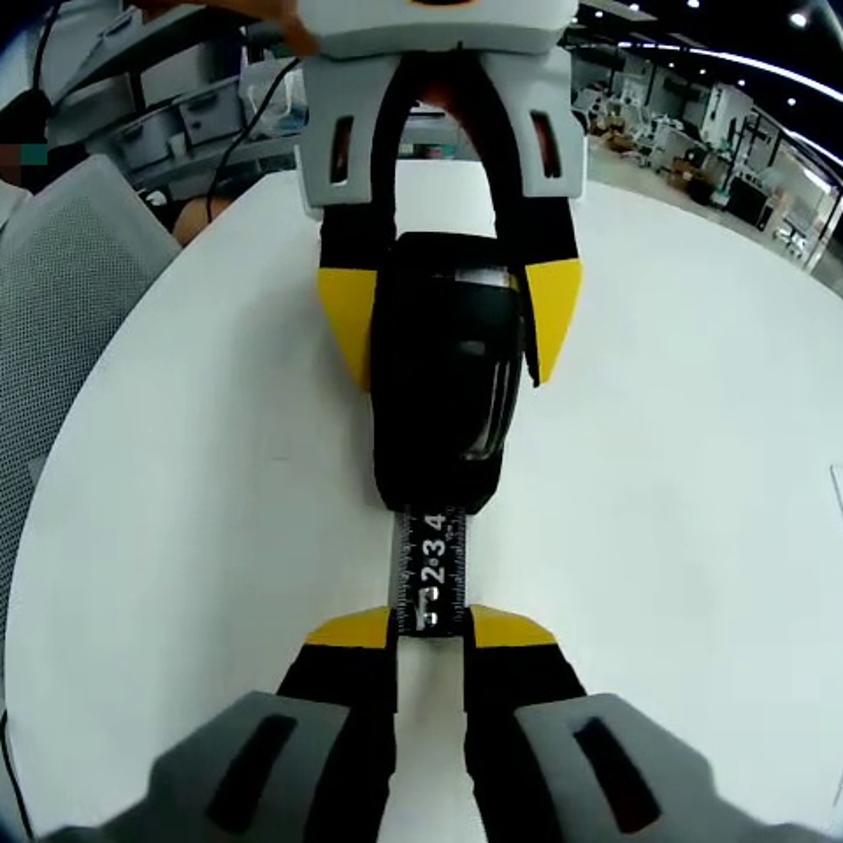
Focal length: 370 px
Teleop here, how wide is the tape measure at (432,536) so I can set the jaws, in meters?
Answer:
0.022
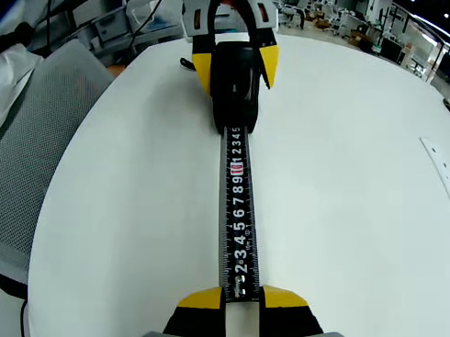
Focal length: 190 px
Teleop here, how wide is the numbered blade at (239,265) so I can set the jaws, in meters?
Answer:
0.024
